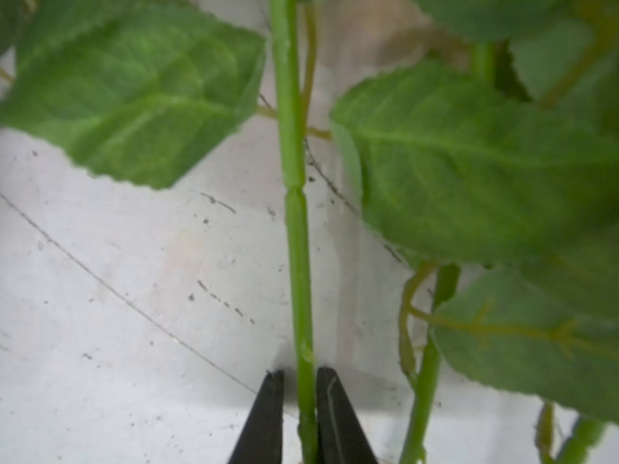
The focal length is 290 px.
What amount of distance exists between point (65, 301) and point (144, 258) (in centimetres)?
2.9

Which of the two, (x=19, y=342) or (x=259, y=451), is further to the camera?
(x=19, y=342)

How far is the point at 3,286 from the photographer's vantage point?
0.087m

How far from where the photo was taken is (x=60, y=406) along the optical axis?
3.90 inches

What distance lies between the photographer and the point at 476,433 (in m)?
0.106

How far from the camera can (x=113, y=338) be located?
0.307 feet

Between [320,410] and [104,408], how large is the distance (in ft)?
0.253

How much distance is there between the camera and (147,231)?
0.279ft

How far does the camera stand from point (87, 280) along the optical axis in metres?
0.088

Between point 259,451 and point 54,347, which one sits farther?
point 54,347

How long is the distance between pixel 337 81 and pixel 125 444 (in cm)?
13.2

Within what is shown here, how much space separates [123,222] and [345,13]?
0.081m

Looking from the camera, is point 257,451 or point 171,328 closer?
point 257,451

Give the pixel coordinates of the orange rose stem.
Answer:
[297, 234]

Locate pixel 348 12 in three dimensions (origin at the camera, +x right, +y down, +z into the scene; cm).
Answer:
(1.0, -5.2, 7.2)

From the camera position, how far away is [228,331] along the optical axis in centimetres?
9.4

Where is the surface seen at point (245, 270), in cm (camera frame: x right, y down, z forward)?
(-2.0, 1.1, 8.9)

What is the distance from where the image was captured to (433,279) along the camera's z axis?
0.297 feet
